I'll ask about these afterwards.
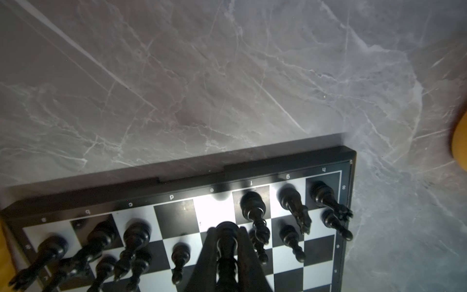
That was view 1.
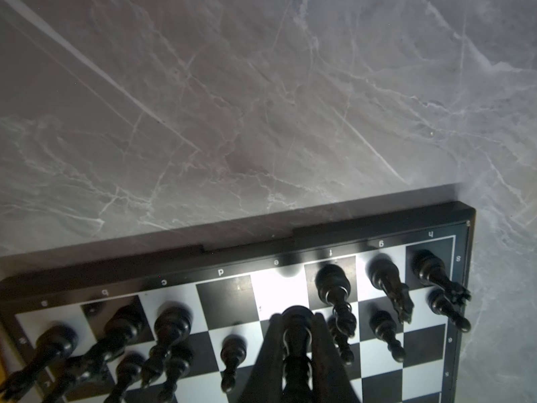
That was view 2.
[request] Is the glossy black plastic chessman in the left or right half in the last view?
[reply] Left
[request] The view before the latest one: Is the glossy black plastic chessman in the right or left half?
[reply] Left
